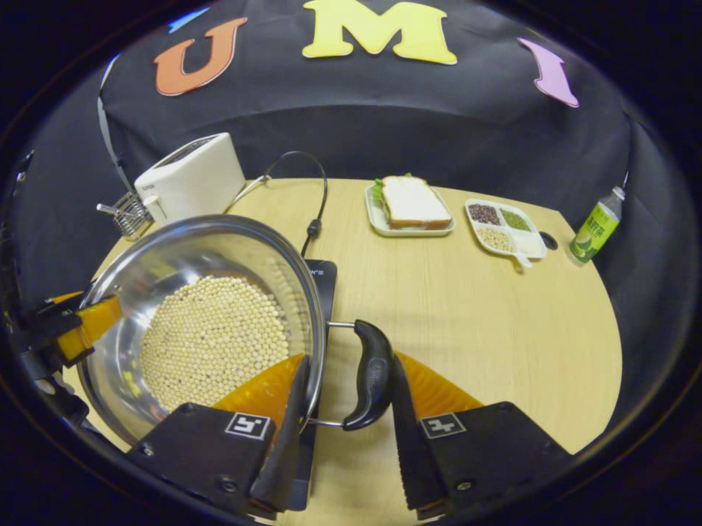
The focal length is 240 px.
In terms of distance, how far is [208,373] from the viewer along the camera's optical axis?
167 millimetres

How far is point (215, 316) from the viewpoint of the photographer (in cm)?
20.9

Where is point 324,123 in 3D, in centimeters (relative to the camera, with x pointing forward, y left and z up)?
(48.1, 6.2, 39.1)

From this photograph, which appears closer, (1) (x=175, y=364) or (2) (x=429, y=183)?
(1) (x=175, y=364)

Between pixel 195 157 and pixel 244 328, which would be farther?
pixel 195 157

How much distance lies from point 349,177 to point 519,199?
1.751 ft

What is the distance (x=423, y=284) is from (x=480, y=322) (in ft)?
0.331

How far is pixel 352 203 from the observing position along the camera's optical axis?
0.442m

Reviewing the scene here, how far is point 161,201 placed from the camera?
275 millimetres

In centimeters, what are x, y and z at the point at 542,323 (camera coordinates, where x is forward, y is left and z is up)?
(25.3, -28.7, -9.9)

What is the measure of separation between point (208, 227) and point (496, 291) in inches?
14.99

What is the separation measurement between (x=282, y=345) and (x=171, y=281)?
0.167 meters

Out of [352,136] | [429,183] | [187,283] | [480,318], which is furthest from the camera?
[429,183]

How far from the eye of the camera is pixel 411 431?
63 mm

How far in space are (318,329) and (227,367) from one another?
0.120m

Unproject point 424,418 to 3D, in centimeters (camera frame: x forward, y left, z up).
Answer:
(6.6, -2.8, -6.6)

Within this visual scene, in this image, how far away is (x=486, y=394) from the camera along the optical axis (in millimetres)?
200

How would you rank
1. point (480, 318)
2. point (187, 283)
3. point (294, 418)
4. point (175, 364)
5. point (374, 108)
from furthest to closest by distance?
point (374, 108) → point (480, 318) → point (187, 283) → point (175, 364) → point (294, 418)

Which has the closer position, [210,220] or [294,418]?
[294,418]

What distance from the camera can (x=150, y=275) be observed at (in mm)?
202

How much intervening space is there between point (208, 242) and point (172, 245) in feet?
0.161

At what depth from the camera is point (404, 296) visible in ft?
0.987

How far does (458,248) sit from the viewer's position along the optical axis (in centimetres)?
35.8
